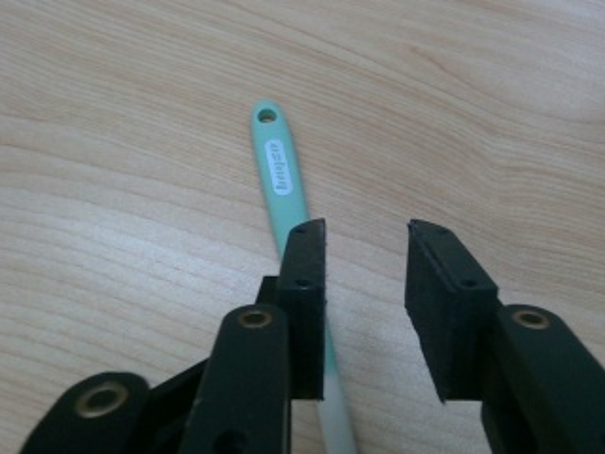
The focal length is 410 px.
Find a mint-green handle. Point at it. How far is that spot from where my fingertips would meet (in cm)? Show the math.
Where the fingertips would meet: at (364, 258), depth: about 11.2 cm
Mint-green handle: at (273, 142), depth: about 15.7 cm
Forward = object depth - fingertip depth = 15.7 - 11.2 = 4.5 cm
Right of the fingertips: about -3.1 cm
Down from the fingertips: about -4.1 cm
Straight-line distance = sqrt(forward^2 + right^2 + down^2) = sqrt(4.5^2 + (-3.1)^2 + (-4.1)^2) = 6.8 cm
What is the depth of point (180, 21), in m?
0.187
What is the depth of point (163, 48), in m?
0.180
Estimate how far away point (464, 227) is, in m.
0.157
